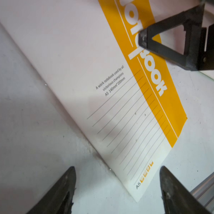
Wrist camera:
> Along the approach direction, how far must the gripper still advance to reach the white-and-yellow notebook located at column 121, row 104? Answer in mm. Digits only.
53
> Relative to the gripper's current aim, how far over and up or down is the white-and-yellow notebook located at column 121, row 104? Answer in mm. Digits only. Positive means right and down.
[5, -31]
